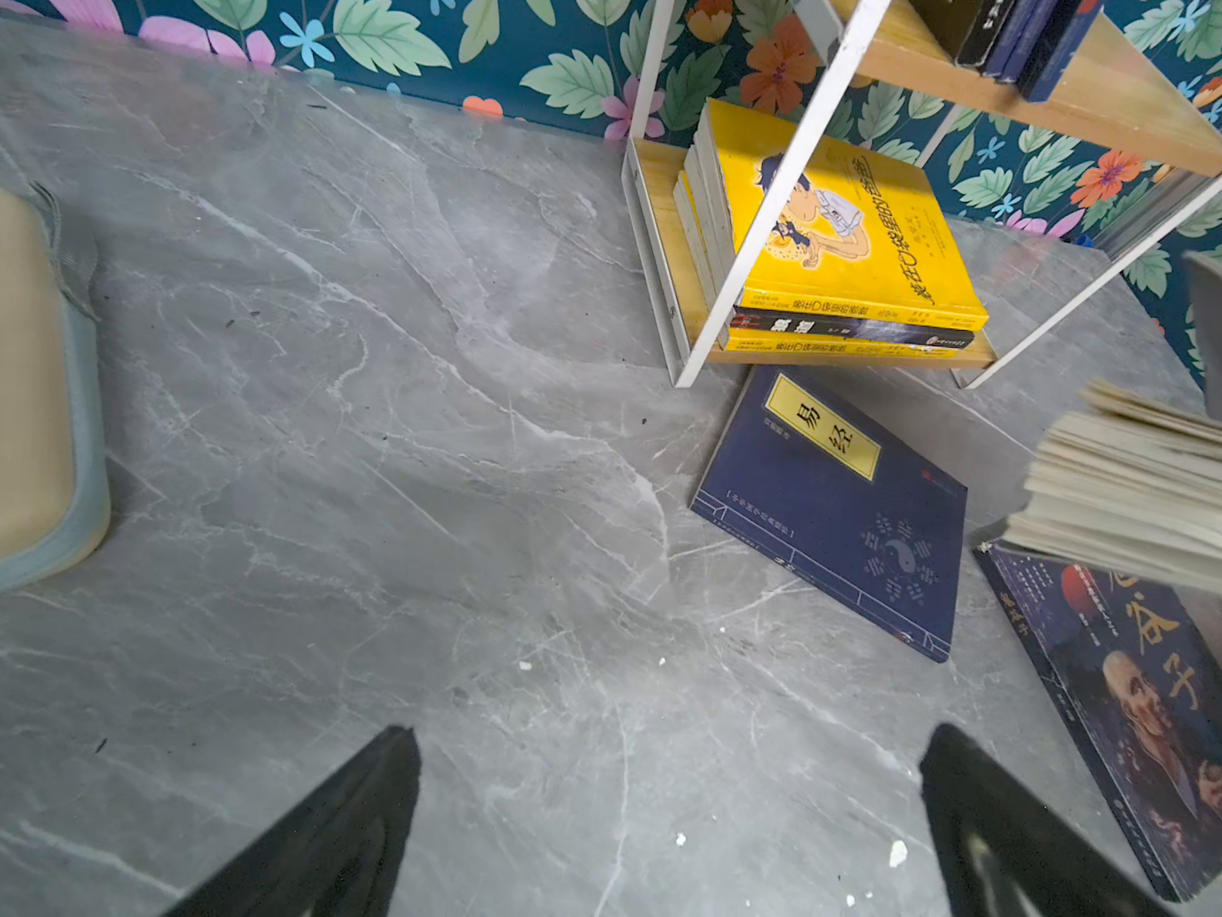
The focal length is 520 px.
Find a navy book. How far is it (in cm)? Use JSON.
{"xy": [814, 488], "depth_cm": 34.7}
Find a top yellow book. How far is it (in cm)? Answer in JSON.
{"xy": [860, 255], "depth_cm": 36.3}
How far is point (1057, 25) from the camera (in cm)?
19.7
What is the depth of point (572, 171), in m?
0.426
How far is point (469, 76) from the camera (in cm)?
42.7
